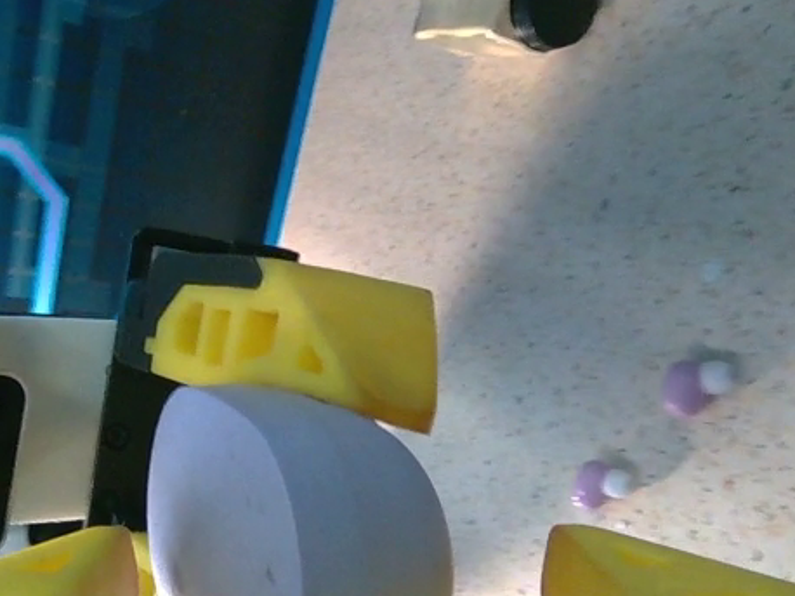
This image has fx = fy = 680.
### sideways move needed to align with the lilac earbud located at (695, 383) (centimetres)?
13.3 cm right

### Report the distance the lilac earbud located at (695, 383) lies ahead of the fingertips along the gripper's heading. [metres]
0.144 m

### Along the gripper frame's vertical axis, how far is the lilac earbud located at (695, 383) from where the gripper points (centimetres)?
6.3 cm down

